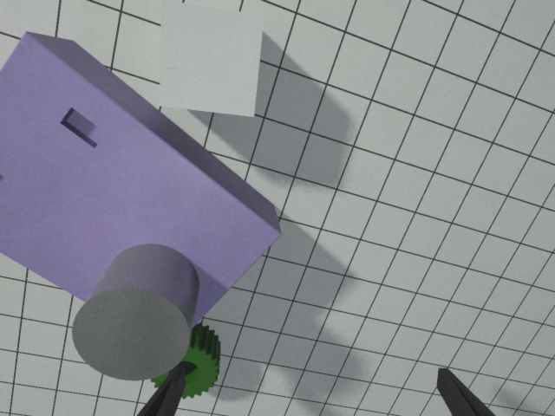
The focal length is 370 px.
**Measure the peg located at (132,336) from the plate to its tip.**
roughly 1.2 in

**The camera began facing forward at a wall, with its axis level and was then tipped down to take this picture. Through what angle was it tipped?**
roughly 69 degrees

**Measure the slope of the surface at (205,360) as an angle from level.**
roughly 0 degrees

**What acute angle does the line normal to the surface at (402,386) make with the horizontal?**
roughly 90 degrees

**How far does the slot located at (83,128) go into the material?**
roughly 0.2 in

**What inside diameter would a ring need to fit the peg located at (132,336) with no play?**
roughly 1.4 in

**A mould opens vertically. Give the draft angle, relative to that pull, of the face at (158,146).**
roughly 89 degrees

